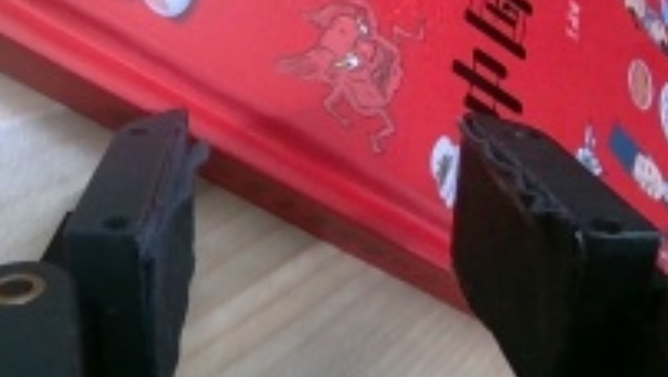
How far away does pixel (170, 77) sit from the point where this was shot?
approx. 3.7 inches
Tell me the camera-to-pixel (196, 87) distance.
approx. 3.8 inches
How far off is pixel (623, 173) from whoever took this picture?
approx. 6.2 inches
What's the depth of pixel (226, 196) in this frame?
approx. 4.5 inches
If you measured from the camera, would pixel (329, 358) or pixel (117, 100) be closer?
pixel (117, 100)
